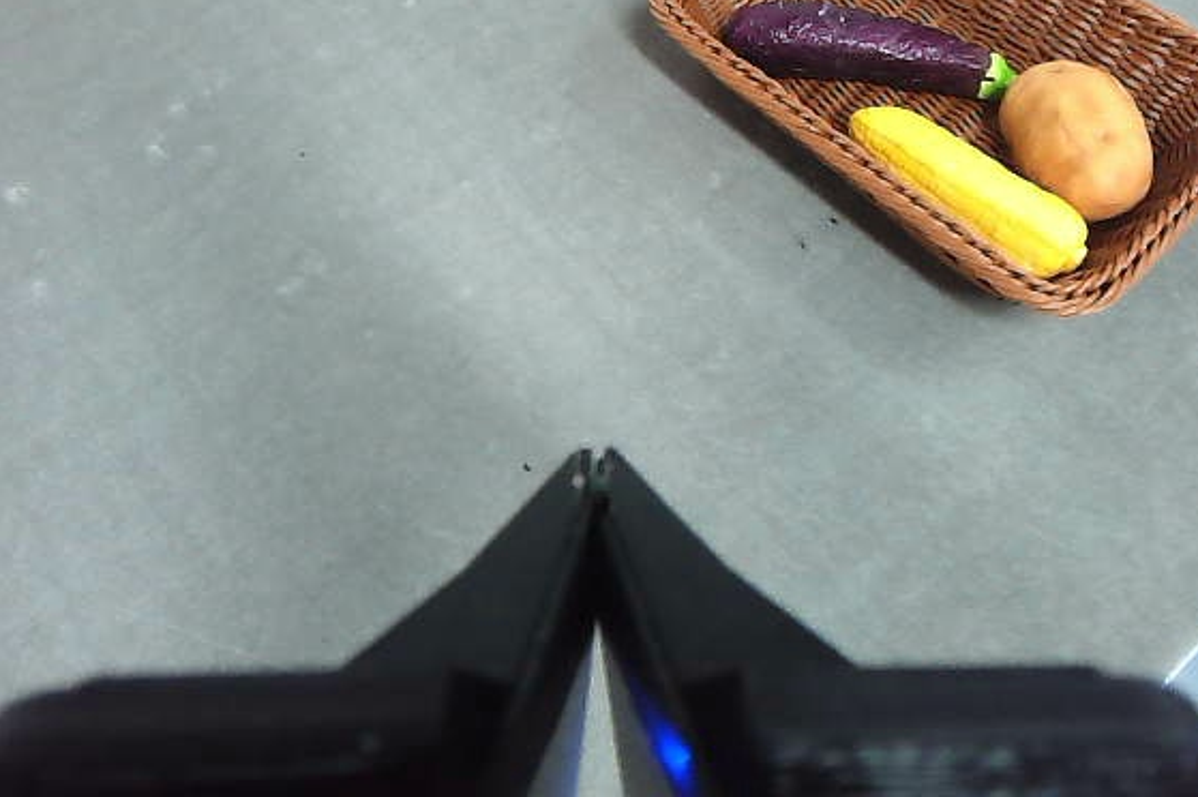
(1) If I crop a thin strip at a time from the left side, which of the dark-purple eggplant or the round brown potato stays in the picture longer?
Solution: the round brown potato
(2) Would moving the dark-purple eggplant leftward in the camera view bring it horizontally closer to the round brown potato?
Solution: no
